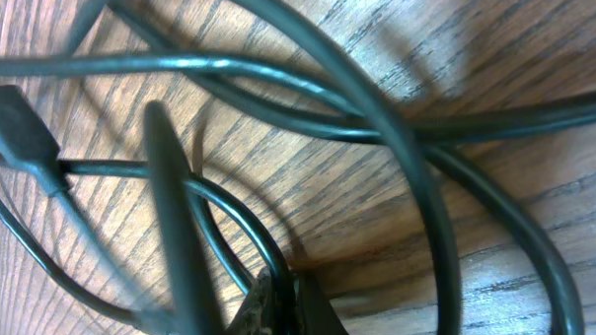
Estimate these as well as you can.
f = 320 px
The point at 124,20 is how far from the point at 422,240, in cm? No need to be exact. 10 cm
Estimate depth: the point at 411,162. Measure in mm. 62 mm
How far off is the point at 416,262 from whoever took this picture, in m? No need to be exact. 0.08 m
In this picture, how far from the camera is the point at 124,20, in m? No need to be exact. 0.09 m
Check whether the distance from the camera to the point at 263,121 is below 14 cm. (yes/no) yes
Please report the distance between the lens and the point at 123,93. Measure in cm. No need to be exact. 10 cm
